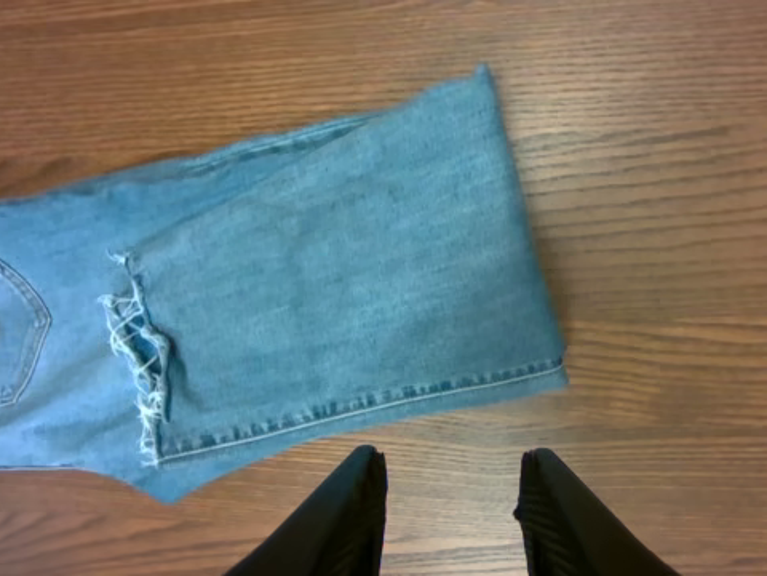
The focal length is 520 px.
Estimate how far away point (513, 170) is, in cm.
32.8
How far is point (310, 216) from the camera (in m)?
0.34
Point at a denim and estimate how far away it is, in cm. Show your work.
Pixel: (266, 295)
Opposite edges: (186, 158), (268, 454)
Size in pixels = sqrt((268 - 186)^2 + (454 - 158)^2) = 307 px
Physical size ≈ 21.5 cm
Depth = focal length * physical size / size in pixels = 520 * 21.5 / 307 = 36.4 cm
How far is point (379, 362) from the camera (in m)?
0.35
